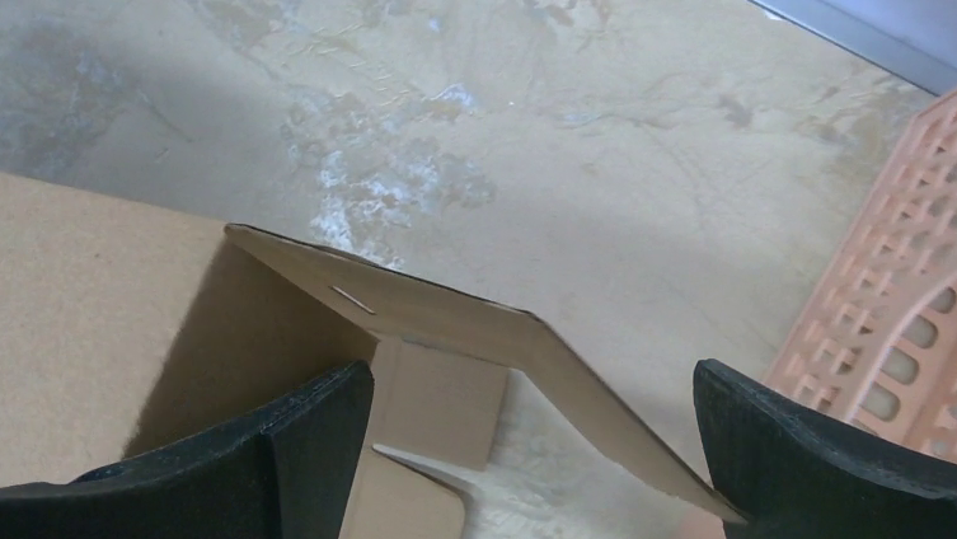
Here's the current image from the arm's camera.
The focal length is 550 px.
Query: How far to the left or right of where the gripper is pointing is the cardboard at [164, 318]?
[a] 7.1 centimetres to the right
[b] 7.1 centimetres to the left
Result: [b] 7.1 centimetres to the left
